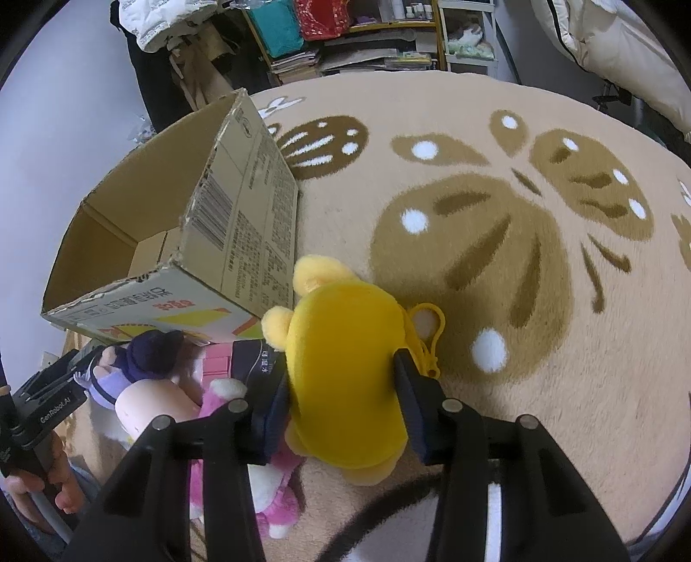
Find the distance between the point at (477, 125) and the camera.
0.222 m

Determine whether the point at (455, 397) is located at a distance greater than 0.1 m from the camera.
yes

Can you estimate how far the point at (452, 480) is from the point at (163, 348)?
0.170 m

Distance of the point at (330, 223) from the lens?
0.210 m

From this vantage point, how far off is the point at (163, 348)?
0.140 m

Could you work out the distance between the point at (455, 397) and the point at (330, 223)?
0.157 m

